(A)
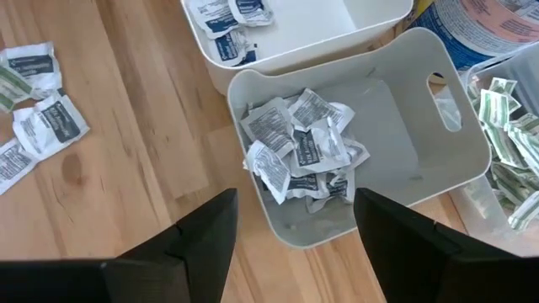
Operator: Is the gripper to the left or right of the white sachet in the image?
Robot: right
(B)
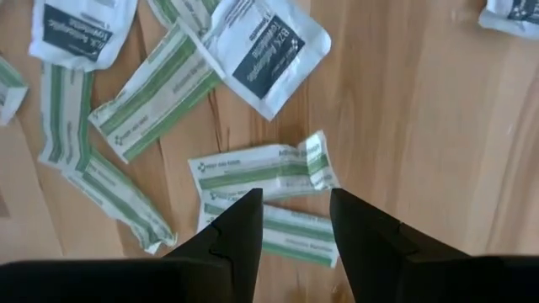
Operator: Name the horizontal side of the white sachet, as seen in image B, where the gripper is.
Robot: right
